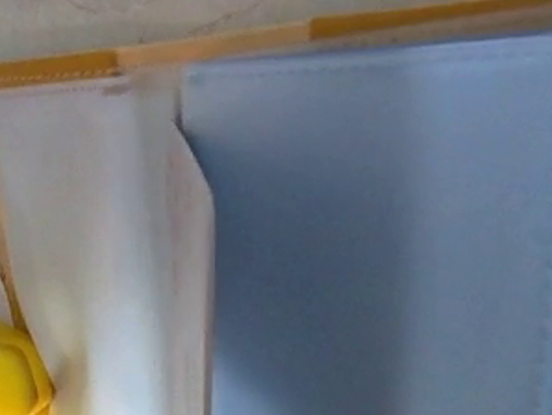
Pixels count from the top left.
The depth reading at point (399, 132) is 0.09 metres.
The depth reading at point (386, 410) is 0.09 metres.
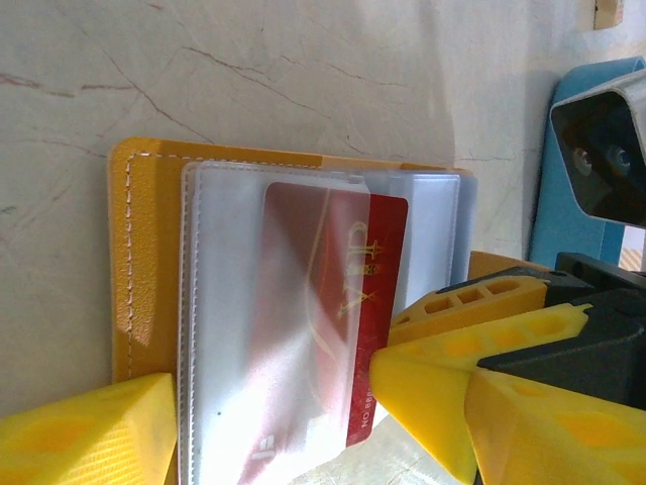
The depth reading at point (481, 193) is 0.21 metres.
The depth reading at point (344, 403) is 0.13 metres.
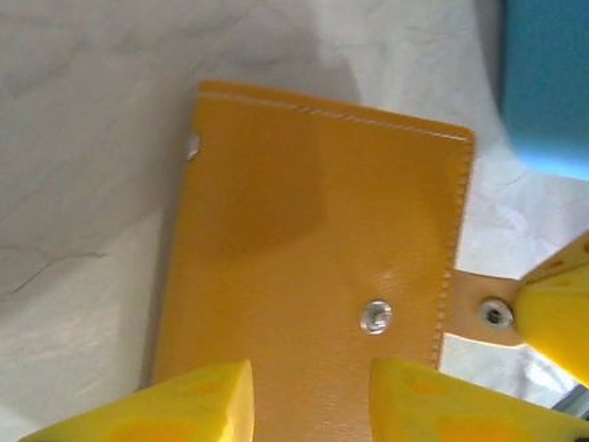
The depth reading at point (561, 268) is 0.15 metres.
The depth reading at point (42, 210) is 0.11 metres.
